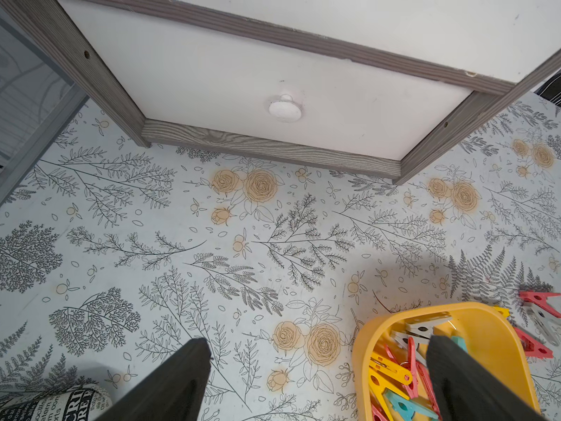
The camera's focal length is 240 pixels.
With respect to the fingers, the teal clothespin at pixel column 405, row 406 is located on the right.
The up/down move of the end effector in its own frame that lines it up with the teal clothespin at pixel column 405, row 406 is 8 inches down.
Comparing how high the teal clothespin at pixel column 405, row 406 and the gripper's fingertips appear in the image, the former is lower.
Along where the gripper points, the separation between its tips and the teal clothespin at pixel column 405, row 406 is 3 inches.
